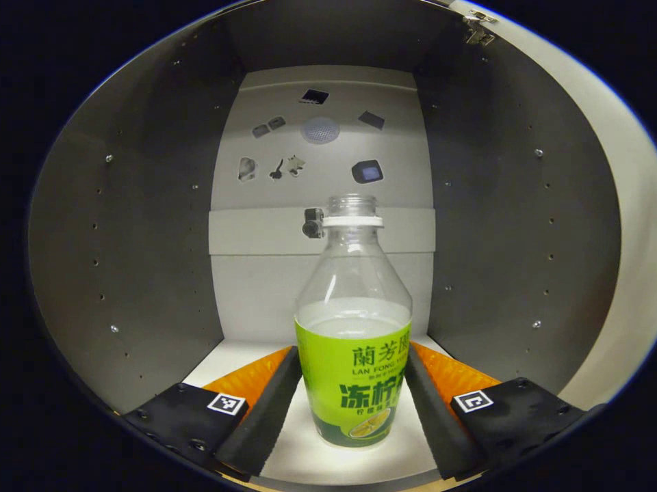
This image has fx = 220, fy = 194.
- camera depth of pixel <213, 133> (inches): 11
- sensor-to-pixel <365, 157> distance (inches): 12
- Euclidean pixel <241, 143>–pixel <213, 133> (inches): 2
- Euclidean pixel <367, 371>–pixel <365, 157> (inches): 13
- pixel <367, 371> camera depth (inches): 4
